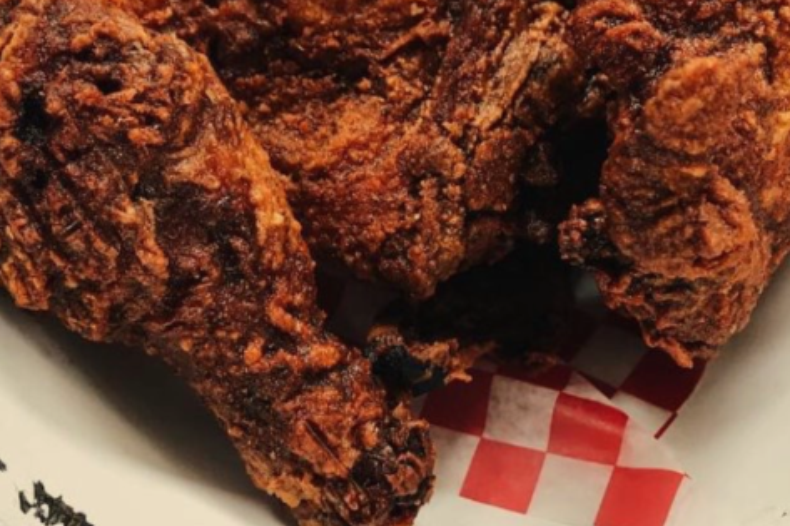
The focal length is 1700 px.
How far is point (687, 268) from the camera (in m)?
0.29
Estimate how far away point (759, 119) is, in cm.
28.8
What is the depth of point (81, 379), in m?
0.32
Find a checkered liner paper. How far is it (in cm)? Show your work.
Position in the image: (557, 426)
Endpoints: (333, 326), (687, 476)
Apparent span = √((687 - 333)² + (476 - 326)²) = 384 px
Actual span ≈ 7.8 cm
Distance from the camera = focal length × actual span / apparent span = 1700 × 7.8 / 384 = 34.5 cm
